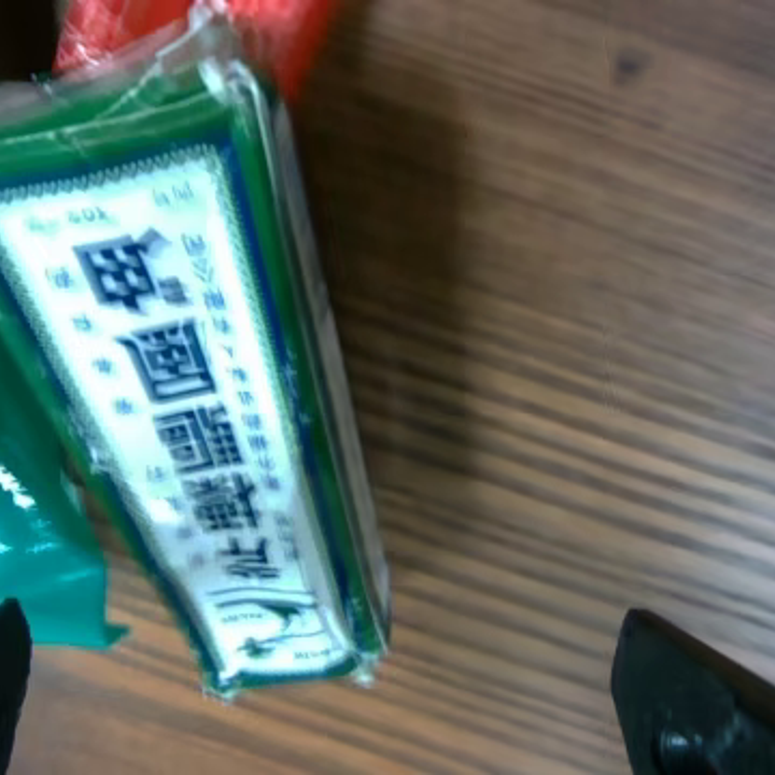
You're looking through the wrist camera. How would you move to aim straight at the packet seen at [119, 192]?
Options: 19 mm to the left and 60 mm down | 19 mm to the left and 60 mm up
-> 19 mm to the left and 60 mm up
